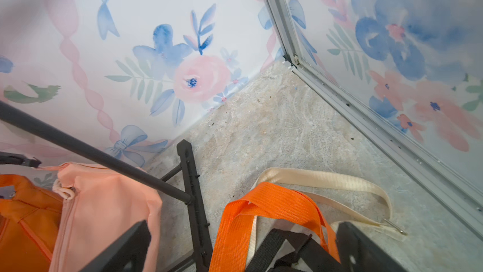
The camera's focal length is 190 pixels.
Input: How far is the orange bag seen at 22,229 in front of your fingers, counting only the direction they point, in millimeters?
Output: 132
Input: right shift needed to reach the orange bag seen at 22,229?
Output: No
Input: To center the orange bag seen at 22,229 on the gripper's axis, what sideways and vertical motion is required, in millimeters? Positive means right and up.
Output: -352, -184
